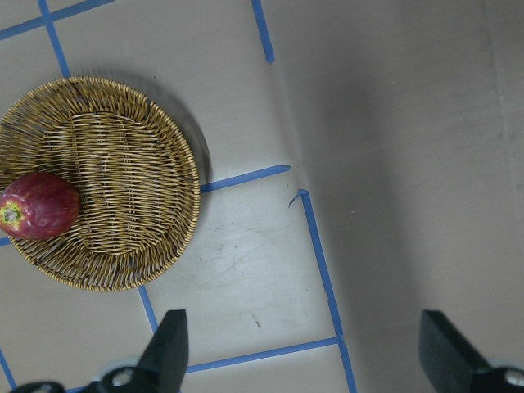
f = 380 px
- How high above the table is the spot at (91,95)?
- 2.2 centimetres
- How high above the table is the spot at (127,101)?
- 2.2 centimetres
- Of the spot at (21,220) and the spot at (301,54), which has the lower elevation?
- the spot at (301,54)
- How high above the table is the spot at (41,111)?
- 2.2 centimetres
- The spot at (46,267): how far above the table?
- 3.5 centimetres
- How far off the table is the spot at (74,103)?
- 1.6 centimetres
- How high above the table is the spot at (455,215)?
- 0.0 centimetres
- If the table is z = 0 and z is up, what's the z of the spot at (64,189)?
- 4.0 centimetres
